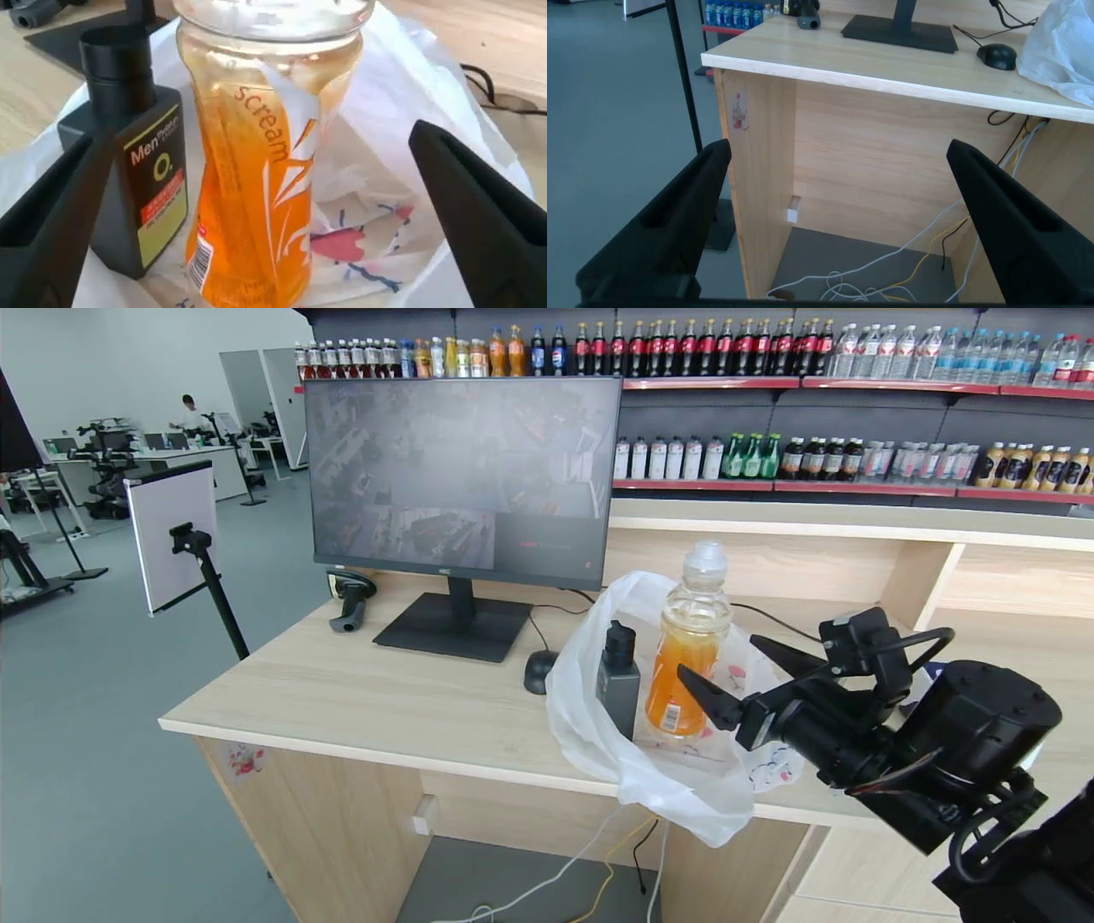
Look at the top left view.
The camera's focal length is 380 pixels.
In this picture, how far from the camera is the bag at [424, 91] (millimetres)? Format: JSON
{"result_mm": 220}

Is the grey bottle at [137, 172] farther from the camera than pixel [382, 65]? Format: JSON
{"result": false}

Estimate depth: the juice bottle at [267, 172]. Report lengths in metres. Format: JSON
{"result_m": 0.128}

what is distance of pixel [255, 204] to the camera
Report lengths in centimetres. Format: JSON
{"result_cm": 13.8}

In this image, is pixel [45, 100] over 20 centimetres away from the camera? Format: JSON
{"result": true}

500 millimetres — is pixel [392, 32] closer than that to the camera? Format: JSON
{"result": true}

